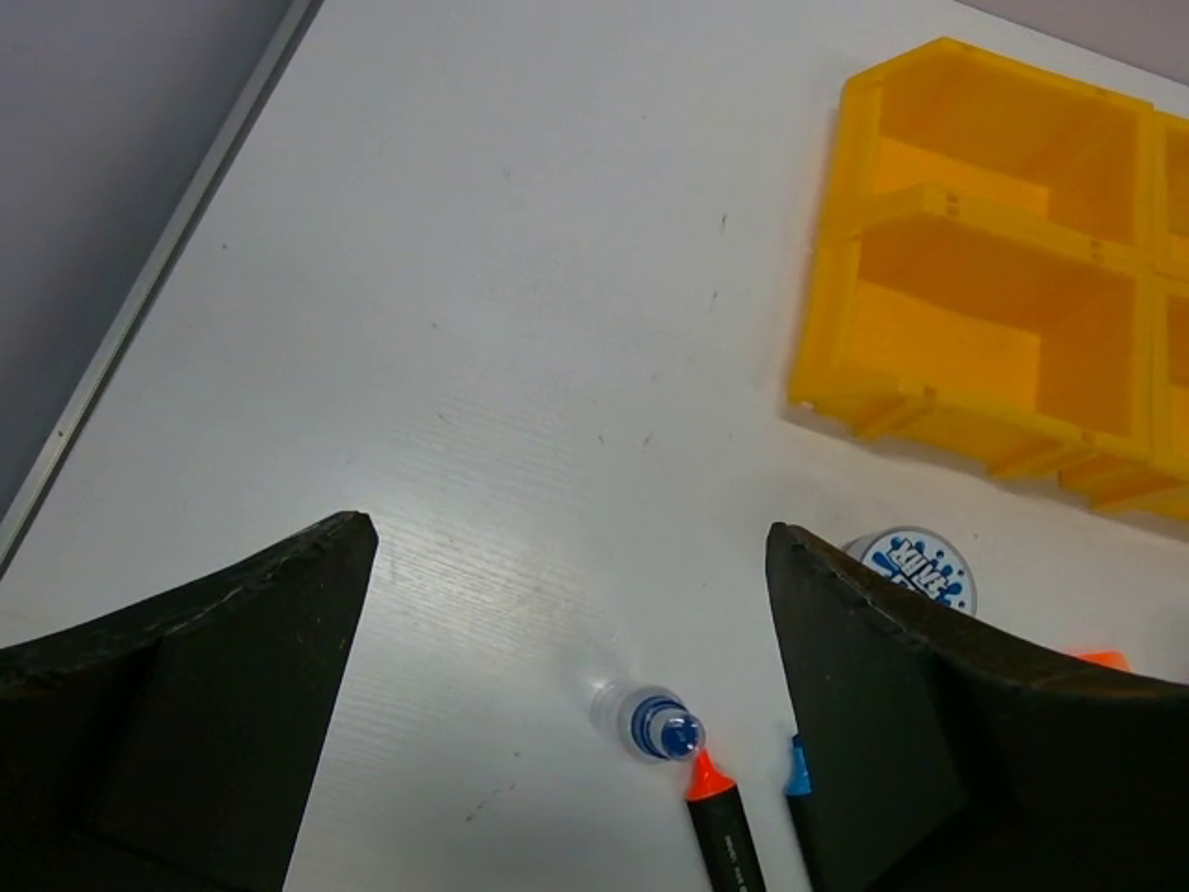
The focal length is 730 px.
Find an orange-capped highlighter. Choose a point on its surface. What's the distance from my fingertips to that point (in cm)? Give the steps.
Where the fingertips would meet: at (564, 534), depth ≈ 14.9 cm
Orange-capped highlighter: at (712, 800), depth ≈ 36.2 cm
Ahead = object depth - fingertip depth = 36.2 - 14.9 = 21.3 cm
Right of the fingertips ≈ 6.5 cm
Down from the fingertips ≈ 15.6 cm
Distance = √(ahead² + right² + down²) = √(21.3² + 6.5² + 15.6²) = 27.2 cm
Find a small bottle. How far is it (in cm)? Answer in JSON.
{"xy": [645, 716], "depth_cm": 28.0}
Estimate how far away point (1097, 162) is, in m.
0.478
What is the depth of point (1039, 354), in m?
0.480
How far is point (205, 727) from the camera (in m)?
0.088
